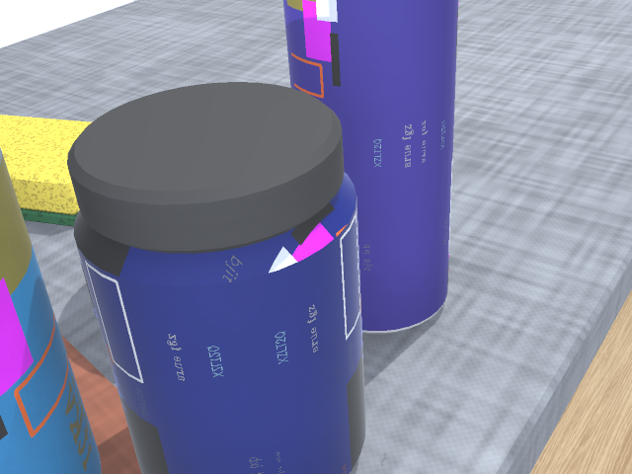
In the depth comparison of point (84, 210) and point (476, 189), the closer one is point (84, 210).
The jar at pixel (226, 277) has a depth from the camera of 15 cm.
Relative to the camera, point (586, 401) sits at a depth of 136 cm.
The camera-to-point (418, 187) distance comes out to 24 cm.
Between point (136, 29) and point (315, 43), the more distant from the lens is point (136, 29).
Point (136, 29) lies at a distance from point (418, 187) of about 45 cm.
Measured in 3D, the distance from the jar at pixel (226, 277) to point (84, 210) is 4 cm.
